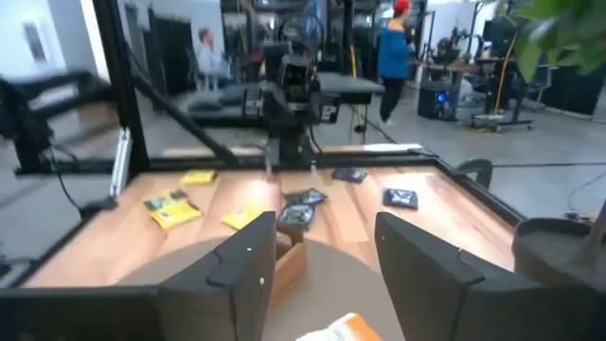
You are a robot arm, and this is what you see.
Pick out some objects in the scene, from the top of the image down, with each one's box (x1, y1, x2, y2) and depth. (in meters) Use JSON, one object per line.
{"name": "green leafy plant", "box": [515, 0, 606, 81], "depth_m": 0.202}
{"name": "black computer tower", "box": [418, 81, 454, 120], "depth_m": 4.792}
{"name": "black snack packet", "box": [331, 169, 367, 184], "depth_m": 0.708}
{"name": "yellow snack packet", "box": [180, 170, 217, 185], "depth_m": 0.701}
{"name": "black snack packet", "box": [383, 188, 419, 209], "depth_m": 0.604}
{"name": "black snack packet", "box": [284, 188, 328, 206], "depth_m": 0.607}
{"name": "yellow snack packet", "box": [144, 189, 202, 230], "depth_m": 0.558}
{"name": "black snack packet", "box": [277, 205, 314, 230], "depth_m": 0.534}
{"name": "dark plant pot", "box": [512, 218, 606, 340], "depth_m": 0.315}
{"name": "wooden box", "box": [269, 228, 308, 312], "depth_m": 0.366}

